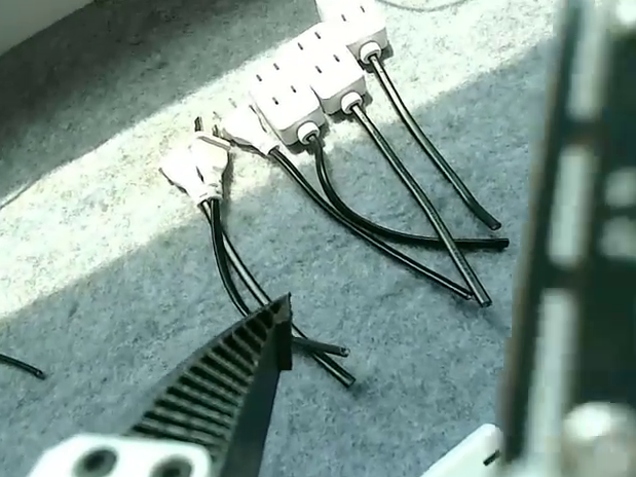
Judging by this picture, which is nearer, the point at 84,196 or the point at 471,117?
the point at 471,117

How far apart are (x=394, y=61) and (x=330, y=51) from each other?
0.04 m

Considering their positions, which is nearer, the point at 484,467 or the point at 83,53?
the point at 484,467

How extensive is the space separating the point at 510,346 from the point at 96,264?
21.5 centimetres

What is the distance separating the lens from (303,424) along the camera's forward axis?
202 millimetres

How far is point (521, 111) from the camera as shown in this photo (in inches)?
8.98

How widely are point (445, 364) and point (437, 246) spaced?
0.173 ft

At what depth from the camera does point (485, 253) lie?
208 mm

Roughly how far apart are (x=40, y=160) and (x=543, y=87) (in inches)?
11.70

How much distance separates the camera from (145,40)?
0.31m

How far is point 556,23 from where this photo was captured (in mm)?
241

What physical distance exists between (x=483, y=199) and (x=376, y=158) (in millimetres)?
56

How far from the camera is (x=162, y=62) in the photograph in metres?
0.30

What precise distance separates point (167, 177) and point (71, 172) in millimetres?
74

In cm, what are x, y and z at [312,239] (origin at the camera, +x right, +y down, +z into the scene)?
(-0.3, 0.0, 23.1)

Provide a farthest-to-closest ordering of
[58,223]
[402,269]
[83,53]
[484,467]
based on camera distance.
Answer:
[83,53] > [58,223] > [402,269] > [484,467]

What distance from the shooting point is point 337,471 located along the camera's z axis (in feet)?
0.63

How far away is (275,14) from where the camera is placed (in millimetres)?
292

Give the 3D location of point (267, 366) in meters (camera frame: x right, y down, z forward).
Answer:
(-0.012, 0.030, 0.109)

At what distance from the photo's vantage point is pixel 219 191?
0.813ft

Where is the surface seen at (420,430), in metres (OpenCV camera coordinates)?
(0.042, 0.078, 0.191)

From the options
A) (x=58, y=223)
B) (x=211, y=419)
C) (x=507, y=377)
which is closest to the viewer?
(x=211, y=419)

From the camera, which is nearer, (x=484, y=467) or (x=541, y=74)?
(x=484, y=467)
